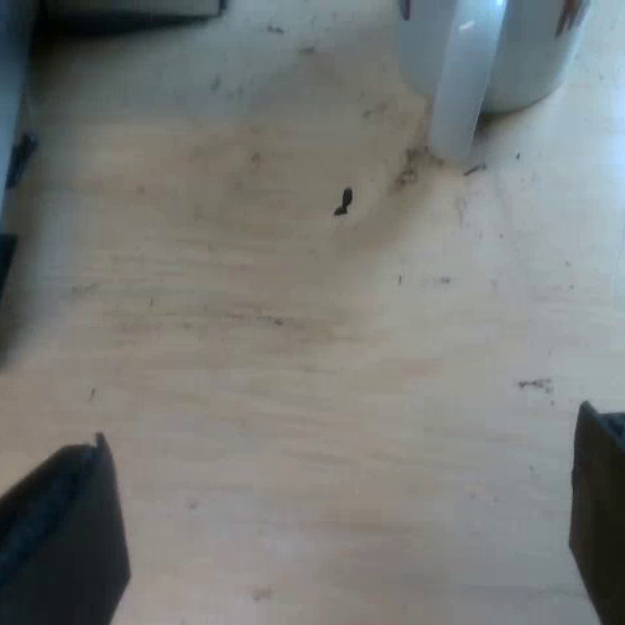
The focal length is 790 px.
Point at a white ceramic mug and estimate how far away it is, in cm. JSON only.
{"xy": [491, 55], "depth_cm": 26.4}
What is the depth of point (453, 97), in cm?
27.4
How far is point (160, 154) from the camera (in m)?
0.34
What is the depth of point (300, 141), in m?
0.34
